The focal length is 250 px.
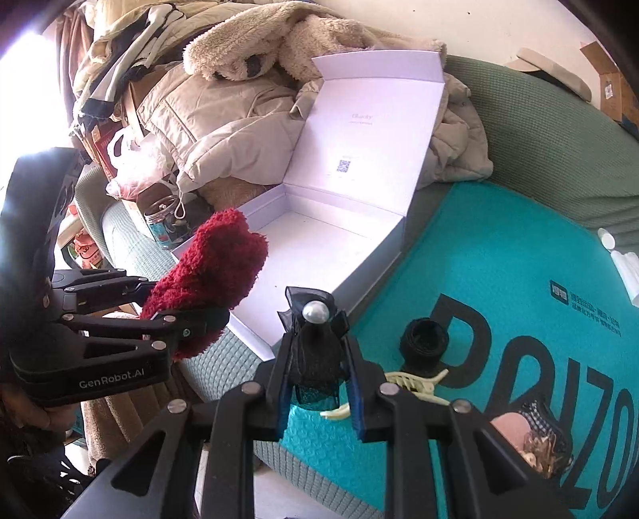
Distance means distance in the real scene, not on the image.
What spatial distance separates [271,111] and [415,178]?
0.933 ft

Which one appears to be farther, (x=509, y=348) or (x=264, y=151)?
(x=264, y=151)

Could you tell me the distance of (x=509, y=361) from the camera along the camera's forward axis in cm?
18.8

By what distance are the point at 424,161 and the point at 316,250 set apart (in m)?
0.194

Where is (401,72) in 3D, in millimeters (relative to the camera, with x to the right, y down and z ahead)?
(129, -313, 266)

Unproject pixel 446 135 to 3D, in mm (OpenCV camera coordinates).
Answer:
(277, -302, 412)

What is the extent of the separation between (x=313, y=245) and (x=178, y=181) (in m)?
0.242

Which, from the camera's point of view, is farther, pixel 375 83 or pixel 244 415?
pixel 375 83

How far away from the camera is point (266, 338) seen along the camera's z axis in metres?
0.255

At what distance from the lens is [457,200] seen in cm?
40.9

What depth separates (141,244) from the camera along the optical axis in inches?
17.61

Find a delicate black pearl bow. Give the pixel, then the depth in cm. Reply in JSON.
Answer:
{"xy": [316, 347], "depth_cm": 10.8}

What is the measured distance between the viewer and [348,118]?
1.086ft

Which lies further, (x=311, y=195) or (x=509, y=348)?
(x=311, y=195)

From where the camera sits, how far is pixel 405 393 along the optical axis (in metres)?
0.071

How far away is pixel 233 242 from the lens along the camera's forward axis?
0.148 m

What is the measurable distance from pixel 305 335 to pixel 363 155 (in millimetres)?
298

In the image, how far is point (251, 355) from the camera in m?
0.243
